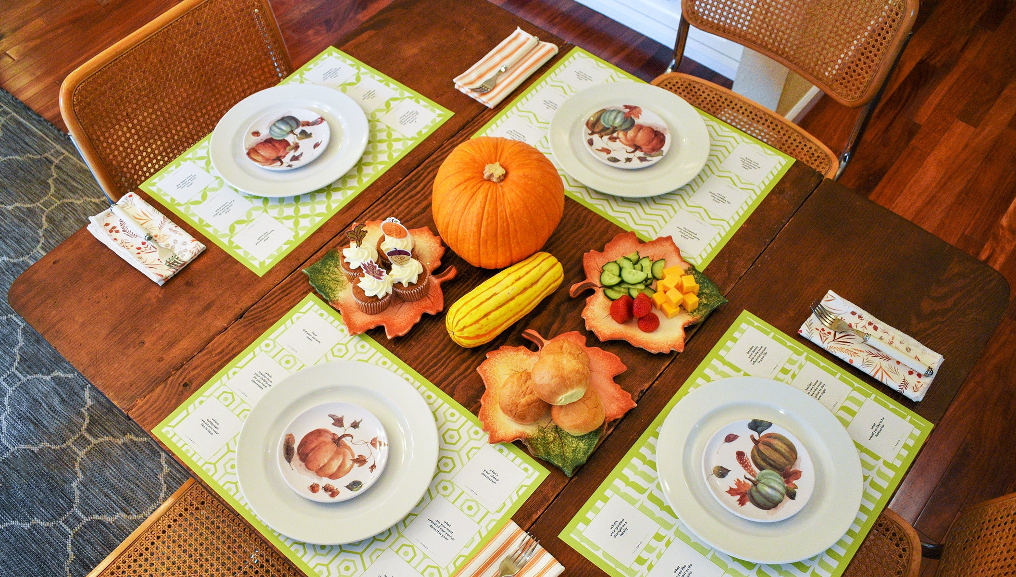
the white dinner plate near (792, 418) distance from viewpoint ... 1.26 meters.
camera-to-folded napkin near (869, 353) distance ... 1.32 meters.
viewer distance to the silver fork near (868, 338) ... 1.31 meters.
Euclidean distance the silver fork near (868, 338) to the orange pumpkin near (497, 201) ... 0.54 meters.
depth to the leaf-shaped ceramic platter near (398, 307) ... 1.36 meters.
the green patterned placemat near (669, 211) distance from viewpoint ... 1.46 meters.
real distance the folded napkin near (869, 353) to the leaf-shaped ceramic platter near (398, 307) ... 0.65 meters.
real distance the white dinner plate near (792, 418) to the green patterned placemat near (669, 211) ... 0.37 meters.
